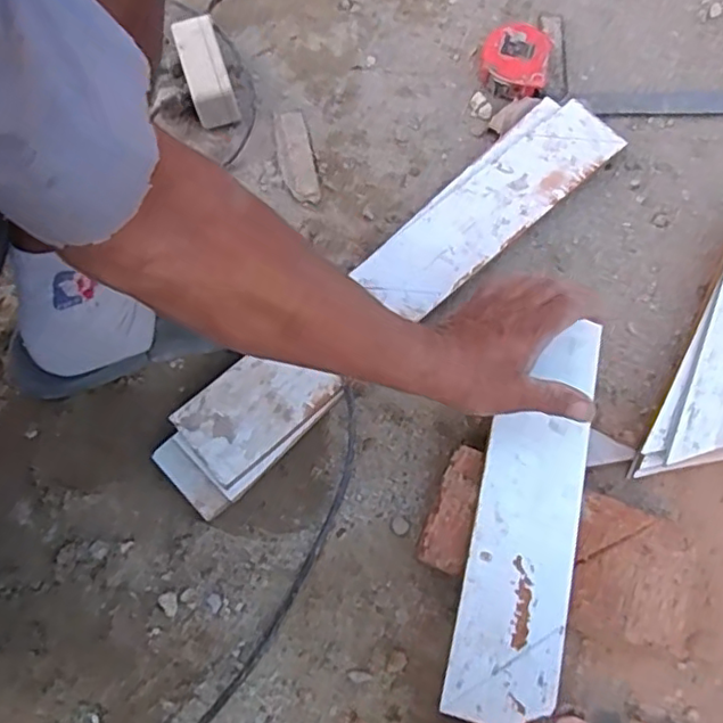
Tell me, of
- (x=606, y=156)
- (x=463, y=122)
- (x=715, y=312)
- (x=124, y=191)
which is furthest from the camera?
(x=463, y=122)

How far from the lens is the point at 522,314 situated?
46.0 centimetres

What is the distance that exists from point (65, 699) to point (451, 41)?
71.9cm

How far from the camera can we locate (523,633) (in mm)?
460

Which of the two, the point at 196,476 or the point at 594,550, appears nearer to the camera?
the point at 594,550

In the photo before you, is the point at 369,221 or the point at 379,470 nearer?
the point at 379,470

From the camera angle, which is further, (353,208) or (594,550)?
(353,208)

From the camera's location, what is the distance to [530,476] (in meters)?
0.501

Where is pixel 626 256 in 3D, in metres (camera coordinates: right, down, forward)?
(0.254, -0.101, 0.617)

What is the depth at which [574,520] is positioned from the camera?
0.487 metres

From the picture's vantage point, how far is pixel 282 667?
52.3 cm

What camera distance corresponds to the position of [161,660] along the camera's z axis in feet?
1.724

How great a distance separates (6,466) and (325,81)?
48.5 centimetres

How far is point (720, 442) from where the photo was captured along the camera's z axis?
0.505m

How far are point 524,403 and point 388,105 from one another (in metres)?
0.384

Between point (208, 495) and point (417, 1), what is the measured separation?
1.949ft

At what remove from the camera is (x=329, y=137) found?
68.0cm

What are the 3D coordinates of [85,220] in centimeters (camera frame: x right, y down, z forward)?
(-12.3, -6.4, 29.6)

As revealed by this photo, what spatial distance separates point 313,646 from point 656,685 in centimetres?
25.3

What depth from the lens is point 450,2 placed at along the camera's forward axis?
0.736 meters

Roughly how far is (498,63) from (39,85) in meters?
0.549

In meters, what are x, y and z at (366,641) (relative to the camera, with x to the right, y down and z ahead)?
(0.004, 0.210, 0.526)

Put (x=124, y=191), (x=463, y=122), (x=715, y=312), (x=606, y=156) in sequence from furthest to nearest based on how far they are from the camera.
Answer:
(x=463, y=122)
(x=606, y=156)
(x=715, y=312)
(x=124, y=191)
